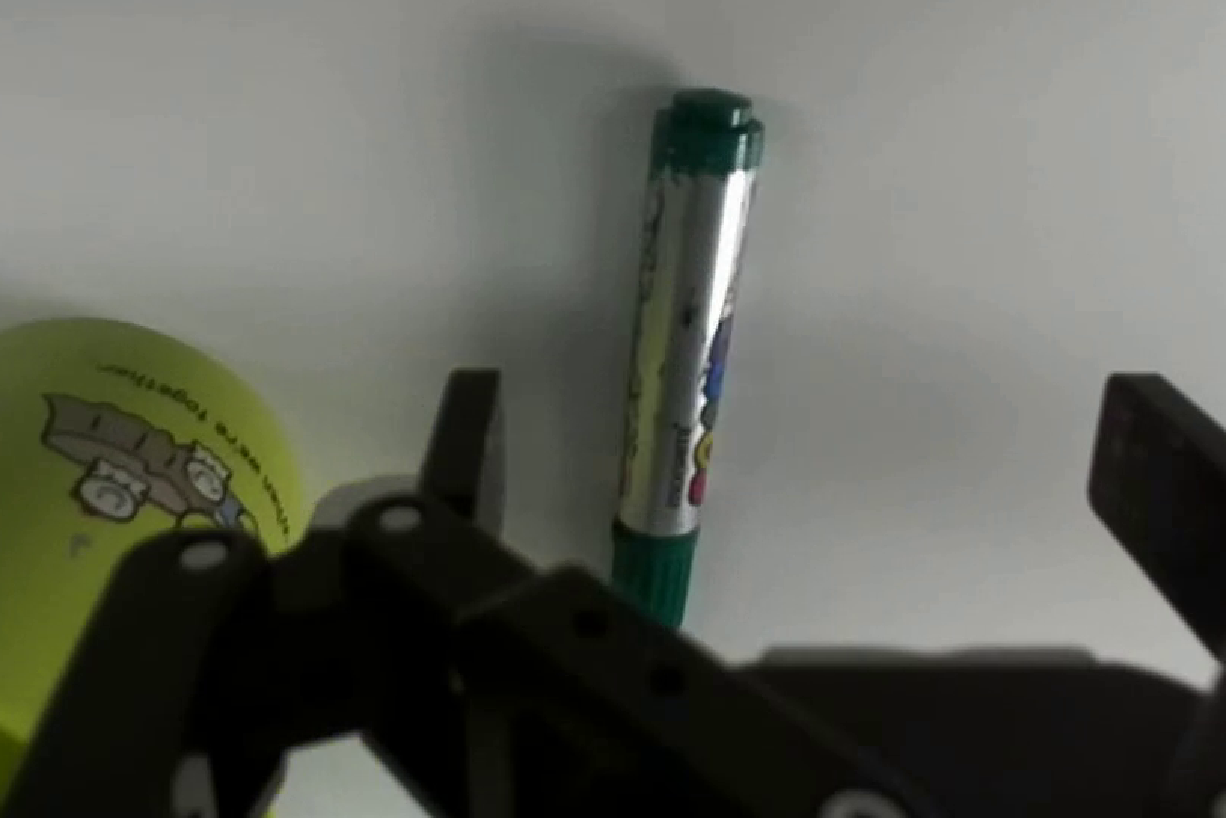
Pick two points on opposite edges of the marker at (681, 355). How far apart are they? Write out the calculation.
True span: about 1.8 cm
Endpoints: (630, 348), (726, 362)
Span in the image = sqrt((726 - 630)^2 + (362 - 348)^2) = 97 px
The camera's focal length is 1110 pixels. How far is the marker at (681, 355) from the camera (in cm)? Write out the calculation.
Depth = focal length * true span / span in the image = 1110 * 1.8 / 97 = 20.6 cm
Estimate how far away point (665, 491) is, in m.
0.219
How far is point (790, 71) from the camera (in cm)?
20.4
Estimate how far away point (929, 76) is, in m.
0.206
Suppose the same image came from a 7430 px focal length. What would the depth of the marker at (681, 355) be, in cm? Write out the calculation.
Depth = focal length * true span / span in the image = 7430 * 1.8 / 97 = 137.9 cm
